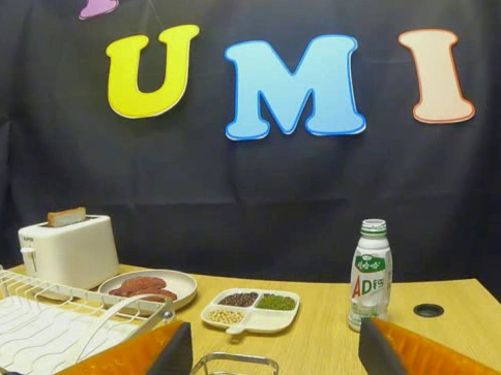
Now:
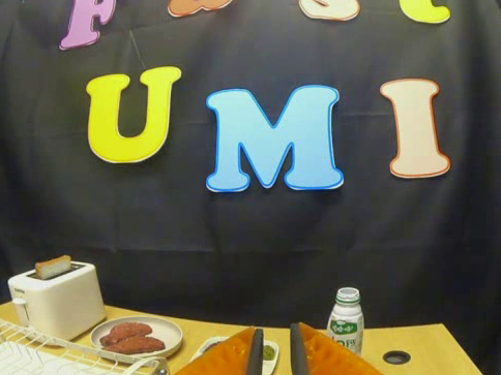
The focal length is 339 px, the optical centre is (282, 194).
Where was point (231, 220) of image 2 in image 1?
[252, 170]
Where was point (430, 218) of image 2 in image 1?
[456, 165]
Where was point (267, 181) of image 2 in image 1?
[288, 127]
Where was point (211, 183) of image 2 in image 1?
[231, 131]
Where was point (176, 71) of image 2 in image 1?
[194, 29]
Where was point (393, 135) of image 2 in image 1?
[415, 82]
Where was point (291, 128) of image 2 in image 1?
[310, 75]
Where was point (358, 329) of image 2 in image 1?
[386, 267]
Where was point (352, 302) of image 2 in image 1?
[378, 233]
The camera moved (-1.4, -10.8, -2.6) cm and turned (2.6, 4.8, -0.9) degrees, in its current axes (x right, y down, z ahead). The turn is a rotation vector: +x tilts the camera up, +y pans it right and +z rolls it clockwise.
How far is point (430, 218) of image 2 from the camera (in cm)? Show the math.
Same point in image 1: (456, 165)
Lens distortion: too large to triangulate
Depth ≈ 80.3 cm
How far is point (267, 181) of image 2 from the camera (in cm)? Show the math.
Same point in image 1: (288, 127)
Lens distortion: too large to triangulate
Depth ≈ 84.3 cm
